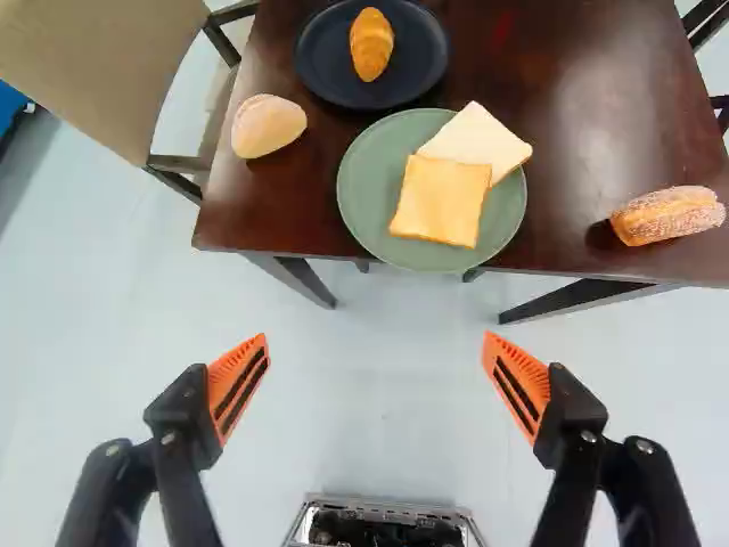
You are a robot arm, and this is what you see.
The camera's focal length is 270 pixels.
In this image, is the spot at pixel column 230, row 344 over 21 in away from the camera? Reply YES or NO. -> YES
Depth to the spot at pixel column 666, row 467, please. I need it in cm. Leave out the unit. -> 9
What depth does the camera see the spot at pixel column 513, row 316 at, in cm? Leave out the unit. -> 95
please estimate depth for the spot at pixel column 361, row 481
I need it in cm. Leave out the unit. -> 95
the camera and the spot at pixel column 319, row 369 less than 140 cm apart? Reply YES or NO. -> YES
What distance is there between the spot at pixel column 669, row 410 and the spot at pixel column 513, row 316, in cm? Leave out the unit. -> 69
